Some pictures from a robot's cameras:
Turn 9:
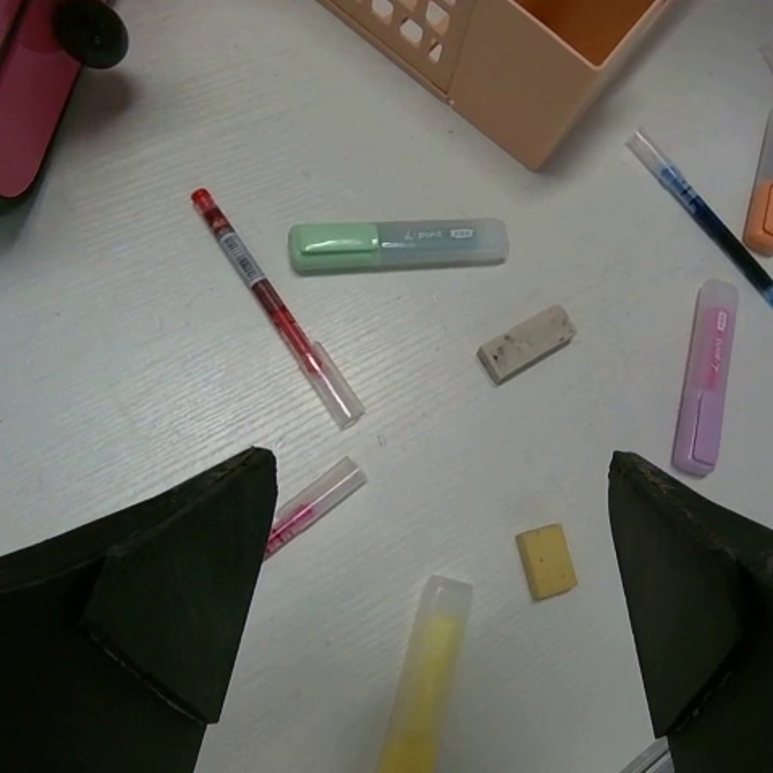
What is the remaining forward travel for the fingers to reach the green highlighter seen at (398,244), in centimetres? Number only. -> 19.2
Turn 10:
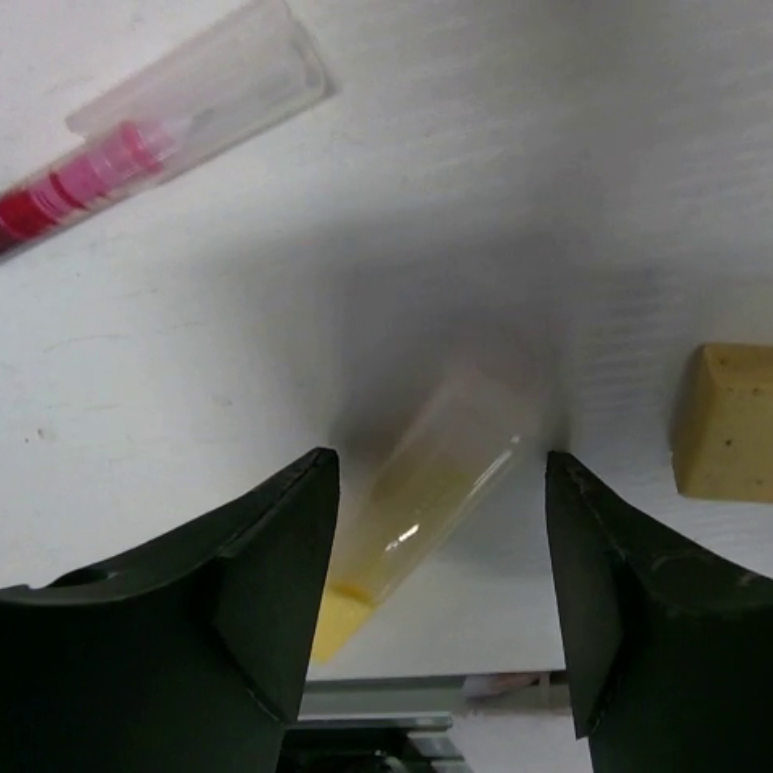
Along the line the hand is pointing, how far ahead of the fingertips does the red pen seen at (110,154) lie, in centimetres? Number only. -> 1.8
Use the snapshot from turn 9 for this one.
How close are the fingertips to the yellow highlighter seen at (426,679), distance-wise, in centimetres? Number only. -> 18.5
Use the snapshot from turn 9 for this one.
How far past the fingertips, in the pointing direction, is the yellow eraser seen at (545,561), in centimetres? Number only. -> 5.5
